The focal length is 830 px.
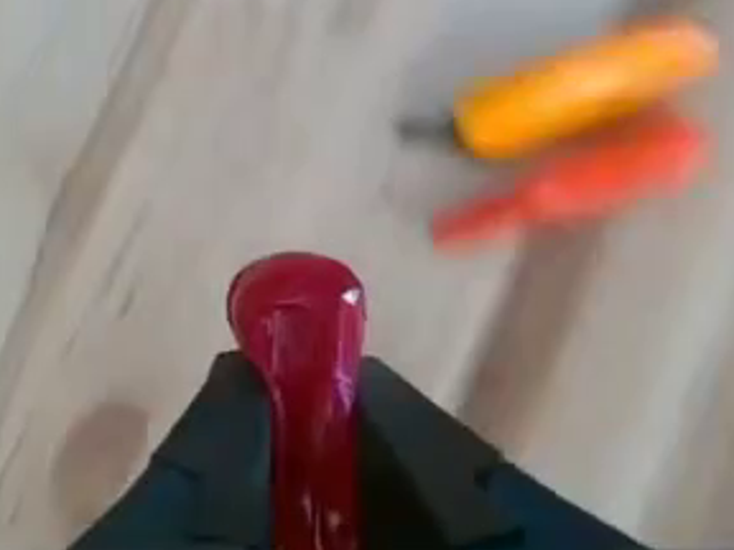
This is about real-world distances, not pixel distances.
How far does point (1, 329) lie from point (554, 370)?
0.119 metres

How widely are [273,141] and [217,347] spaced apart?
4.6 cm

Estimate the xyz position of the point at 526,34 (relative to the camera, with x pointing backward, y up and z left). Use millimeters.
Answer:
(-182, 51, -33)

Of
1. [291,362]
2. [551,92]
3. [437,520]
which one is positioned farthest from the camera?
[551,92]

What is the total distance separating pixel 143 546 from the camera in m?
0.060

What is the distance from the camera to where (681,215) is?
17.9 centimetres

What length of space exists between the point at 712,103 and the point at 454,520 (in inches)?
5.56

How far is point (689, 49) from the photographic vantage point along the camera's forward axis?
17.9 centimetres

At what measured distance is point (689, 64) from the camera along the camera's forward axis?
178 millimetres

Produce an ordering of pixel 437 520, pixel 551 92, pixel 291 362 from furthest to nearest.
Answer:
pixel 551 92, pixel 291 362, pixel 437 520

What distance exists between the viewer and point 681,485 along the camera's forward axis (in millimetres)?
174

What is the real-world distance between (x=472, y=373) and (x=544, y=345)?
0.051ft

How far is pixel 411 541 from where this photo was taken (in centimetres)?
7.1

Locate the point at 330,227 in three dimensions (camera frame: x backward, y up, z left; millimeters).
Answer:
(-178, 10, 9)

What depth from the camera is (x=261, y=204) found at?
178 millimetres

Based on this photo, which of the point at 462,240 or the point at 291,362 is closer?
the point at 291,362

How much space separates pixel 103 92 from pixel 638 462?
5.40 inches

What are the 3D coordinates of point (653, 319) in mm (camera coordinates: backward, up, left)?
(-177, -9, -56)

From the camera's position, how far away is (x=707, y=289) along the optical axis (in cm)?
17.7

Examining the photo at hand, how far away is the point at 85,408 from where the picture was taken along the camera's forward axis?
174mm

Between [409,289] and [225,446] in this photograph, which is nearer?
[225,446]

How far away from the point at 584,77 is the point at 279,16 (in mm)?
66

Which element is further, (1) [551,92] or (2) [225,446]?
(1) [551,92]
